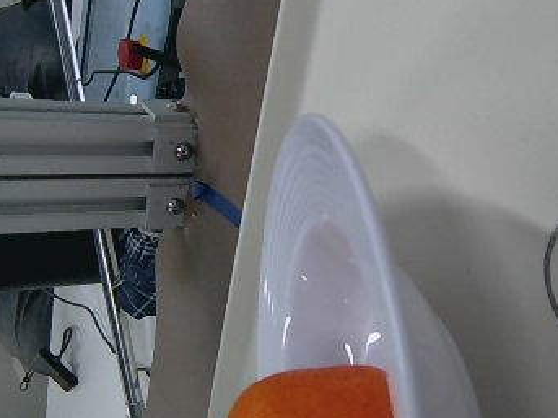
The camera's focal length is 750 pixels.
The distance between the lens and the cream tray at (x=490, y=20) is 219mm.
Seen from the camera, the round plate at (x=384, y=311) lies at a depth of 153mm.
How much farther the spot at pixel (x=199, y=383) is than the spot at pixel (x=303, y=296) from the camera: 158mm.
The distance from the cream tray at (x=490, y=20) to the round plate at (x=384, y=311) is 109mm.
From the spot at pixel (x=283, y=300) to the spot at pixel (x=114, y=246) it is 548mm.
